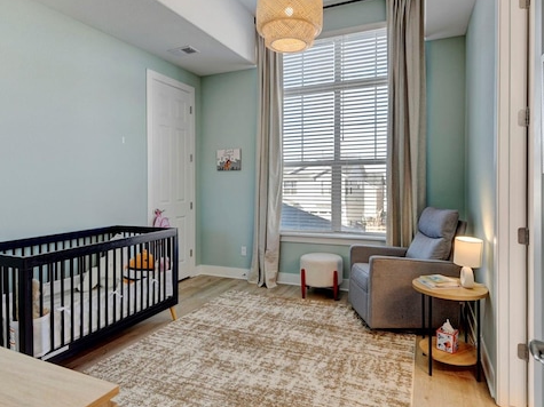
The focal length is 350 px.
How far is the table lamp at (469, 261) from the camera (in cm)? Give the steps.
Opposite edges: (469, 236), (464, 287)
Actual span ~ 33.6 cm
Span in pixels = sqrt((469 - 464)**2 + (287 - 236)**2) = 51 px
Depth = focal length * actual span / span in pixels = 350 * 33.6 / 51 = 230.6 cm
